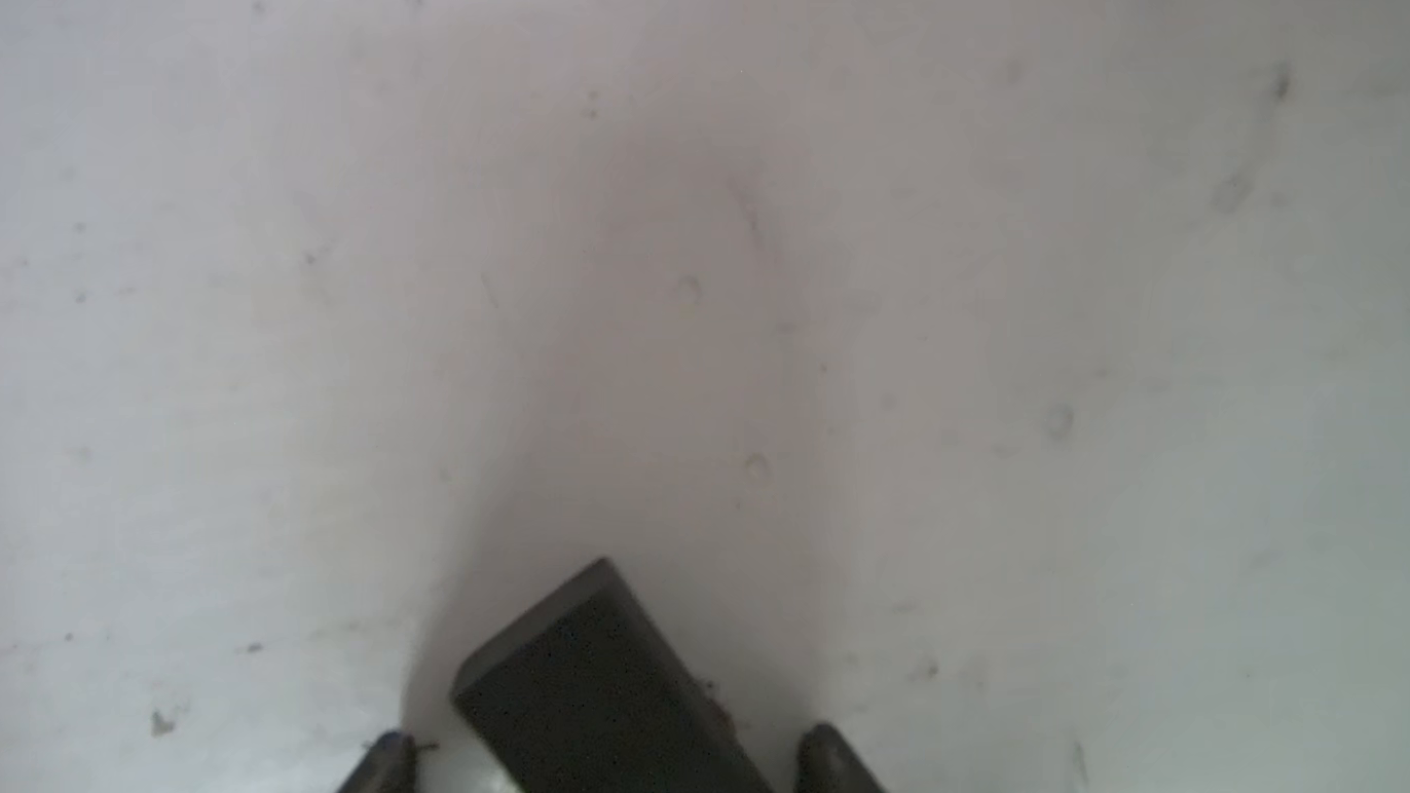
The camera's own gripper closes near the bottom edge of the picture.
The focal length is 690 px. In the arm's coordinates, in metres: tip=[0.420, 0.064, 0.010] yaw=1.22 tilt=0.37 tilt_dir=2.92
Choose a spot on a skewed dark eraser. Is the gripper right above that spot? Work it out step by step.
Skewed dark eraser: pixel (620, 775)
Where the gripper would land: (610, 767)
Offset right in the picture ≈ 0.001 m
Offset up in the picture ≈ 0.005 m
Picture right, in the arm's axes = (cos(yaw), sin(yaw)) = (cos(1.22), sin(1.22)) = (0.344, 0.939)
Picture up, in the arm's axes = (-sin(yaw), cos(yaw)) = (-0.939, 0.344)
Move = offset right × picture right + offset up × picture up = 0.001 × (0.344, 0.939) + 0.005 × (-0.939, 0.344) = (-0.004, 0.003) m
Goal = tip + move = (0.420, 0.064) + (-0.004, 0.003) = (0.416, 0.067) m
Distance to move = √((-0.004)² + 0.003²) = 0.005 m
Lined up (within 0.02 m)? 0.005 < 0.02, so yes
